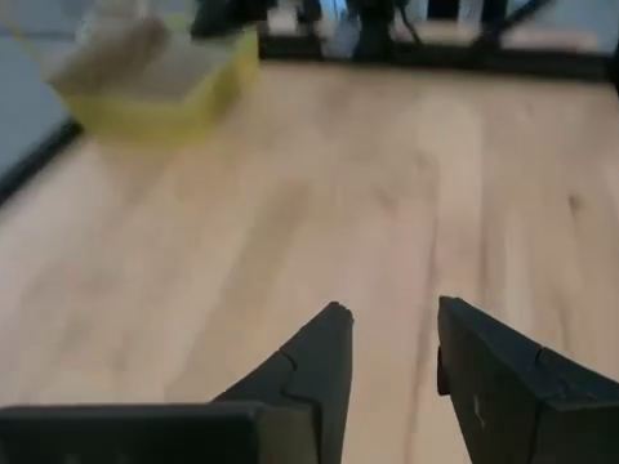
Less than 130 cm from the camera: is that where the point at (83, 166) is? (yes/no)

Yes

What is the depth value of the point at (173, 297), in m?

About 0.406 m

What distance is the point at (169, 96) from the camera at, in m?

About 0.550 m

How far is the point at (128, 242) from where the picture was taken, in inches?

About 18.1 in

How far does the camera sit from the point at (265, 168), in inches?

About 20.5 in

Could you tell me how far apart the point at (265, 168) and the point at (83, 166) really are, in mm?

About 234 mm

